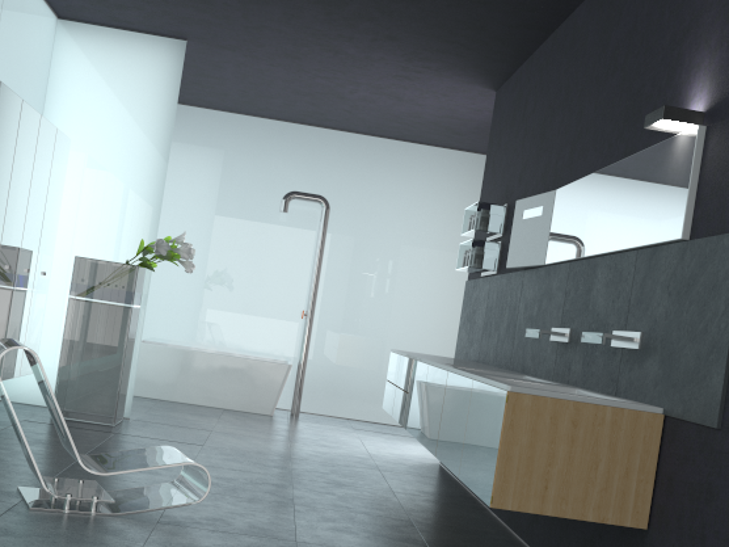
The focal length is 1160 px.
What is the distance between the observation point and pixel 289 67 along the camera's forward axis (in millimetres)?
12174

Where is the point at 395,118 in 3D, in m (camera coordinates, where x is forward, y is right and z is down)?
(14.13, 0.37, -1.86)

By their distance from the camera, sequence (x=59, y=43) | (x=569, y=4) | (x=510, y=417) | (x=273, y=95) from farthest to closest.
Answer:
1. (x=273, y=95)
2. (x=59, y=43)
3. (x=569, y=4)
4. (x=510, y=417)

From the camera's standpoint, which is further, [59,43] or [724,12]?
[59,43]

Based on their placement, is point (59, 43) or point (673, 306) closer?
point (673, 306)

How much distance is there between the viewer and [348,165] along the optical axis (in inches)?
611

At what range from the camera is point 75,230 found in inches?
451

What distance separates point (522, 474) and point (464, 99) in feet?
25.2

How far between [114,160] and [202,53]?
1.54 metres

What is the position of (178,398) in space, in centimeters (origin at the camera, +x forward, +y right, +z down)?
(1409, -225, 151)

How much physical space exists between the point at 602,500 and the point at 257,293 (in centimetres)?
1049

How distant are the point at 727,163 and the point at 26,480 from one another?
4.56m

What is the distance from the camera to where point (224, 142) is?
607 inches

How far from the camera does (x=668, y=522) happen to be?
5.01 metres

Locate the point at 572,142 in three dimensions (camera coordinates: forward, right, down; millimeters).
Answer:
(8043, 1432, -901)

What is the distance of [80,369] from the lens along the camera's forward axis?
10630 millimetres

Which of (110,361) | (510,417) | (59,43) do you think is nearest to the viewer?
(510,417)

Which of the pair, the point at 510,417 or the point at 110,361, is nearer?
the point at 510,417

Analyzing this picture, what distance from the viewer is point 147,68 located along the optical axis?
1156 cm

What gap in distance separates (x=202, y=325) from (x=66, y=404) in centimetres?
477

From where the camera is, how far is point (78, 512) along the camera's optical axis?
20.7 ft

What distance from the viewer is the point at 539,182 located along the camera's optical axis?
8.93 metres

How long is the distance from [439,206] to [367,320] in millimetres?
1805
